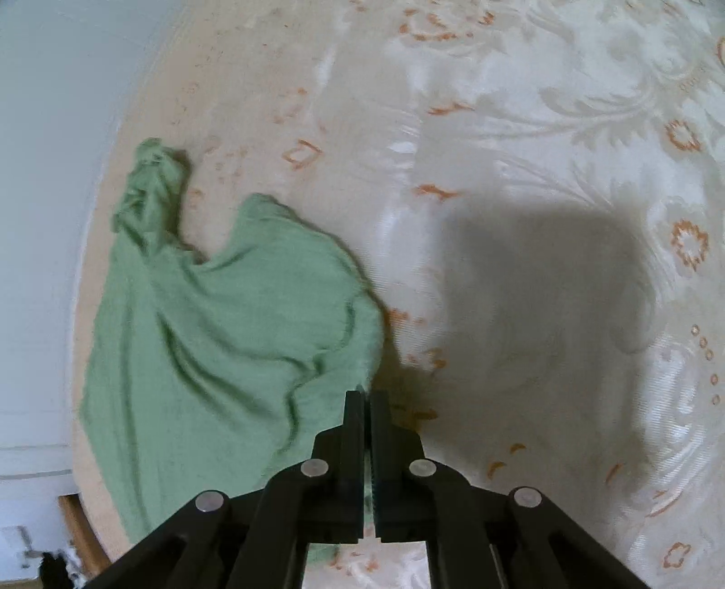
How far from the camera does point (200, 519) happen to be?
0.05 metres

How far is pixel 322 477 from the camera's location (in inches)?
2.39

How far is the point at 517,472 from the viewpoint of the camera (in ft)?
0.41

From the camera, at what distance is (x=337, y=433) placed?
0.08m

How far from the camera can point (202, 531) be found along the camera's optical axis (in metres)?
0.04

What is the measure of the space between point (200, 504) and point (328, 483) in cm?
2.6

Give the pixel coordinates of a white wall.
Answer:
[36, 181]

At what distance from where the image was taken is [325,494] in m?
0.06

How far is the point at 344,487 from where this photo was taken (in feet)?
0.20

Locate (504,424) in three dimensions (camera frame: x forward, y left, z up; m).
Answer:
(0.129, -0.057, -0.046)

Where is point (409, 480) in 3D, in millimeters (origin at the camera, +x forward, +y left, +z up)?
(61, -8, -33)

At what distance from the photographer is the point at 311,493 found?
58mm
